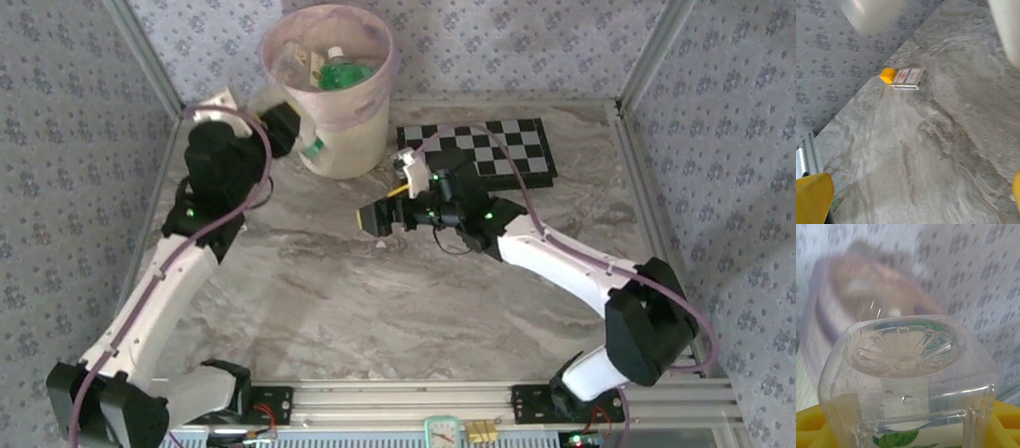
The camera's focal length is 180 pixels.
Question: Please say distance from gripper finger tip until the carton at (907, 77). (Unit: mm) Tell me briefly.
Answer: Something like 400 mm.

